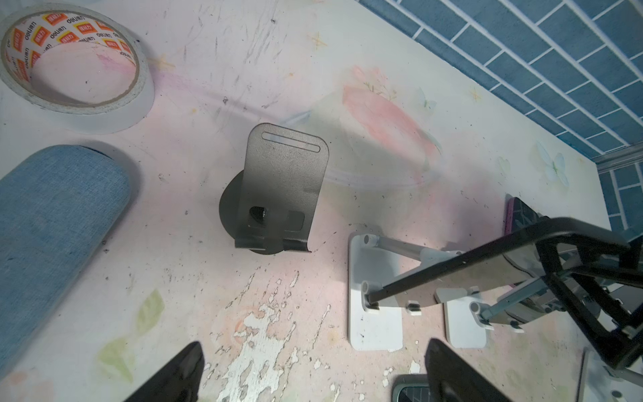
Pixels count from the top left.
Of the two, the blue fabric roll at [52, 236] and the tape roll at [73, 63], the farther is the tape roll.
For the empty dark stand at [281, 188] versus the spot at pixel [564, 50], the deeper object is the spot at pixel [564, 50].
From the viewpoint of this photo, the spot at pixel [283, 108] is 26.6 cm away.
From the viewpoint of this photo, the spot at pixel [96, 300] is 16.8 cm away.
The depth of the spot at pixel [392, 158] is 31.4 cm.
